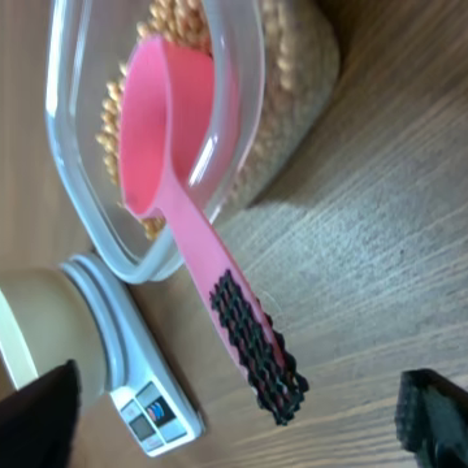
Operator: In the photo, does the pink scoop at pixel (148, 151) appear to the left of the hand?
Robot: Yes.
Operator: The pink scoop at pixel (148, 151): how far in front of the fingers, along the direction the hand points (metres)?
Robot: 0.125 m along the approach axis.
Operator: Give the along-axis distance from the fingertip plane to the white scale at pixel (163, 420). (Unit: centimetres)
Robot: Around 21.0 cm to go.
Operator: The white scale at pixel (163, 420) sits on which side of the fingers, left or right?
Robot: For the white scale at pixel (163, 420), it's left.
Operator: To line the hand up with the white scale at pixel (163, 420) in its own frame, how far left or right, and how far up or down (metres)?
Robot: It's 0.079 m to the left and 0.249 m down.
